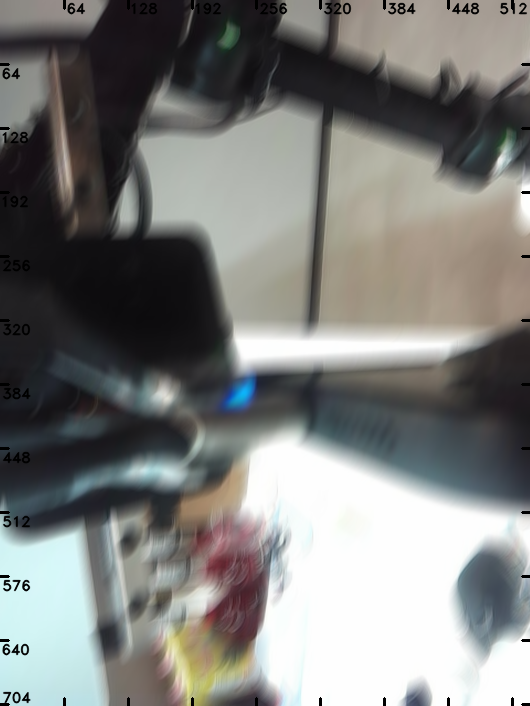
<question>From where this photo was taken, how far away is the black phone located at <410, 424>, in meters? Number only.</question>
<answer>0.06</answer>
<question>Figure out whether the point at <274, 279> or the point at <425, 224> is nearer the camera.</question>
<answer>point at <425, 224></answer>
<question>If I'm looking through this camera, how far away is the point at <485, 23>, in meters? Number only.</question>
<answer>1.61</answer>
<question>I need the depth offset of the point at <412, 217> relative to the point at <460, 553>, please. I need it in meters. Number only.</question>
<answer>1.28</answer>
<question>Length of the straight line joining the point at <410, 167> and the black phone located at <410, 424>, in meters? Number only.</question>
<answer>2.06</answer>
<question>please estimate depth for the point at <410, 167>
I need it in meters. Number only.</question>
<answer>1.93</answer>
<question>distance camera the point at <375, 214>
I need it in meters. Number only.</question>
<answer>2.12</answer>
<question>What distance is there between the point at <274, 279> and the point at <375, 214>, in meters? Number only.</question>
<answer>0.59</answer>
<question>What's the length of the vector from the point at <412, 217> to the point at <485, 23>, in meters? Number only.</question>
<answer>0.64</answer>
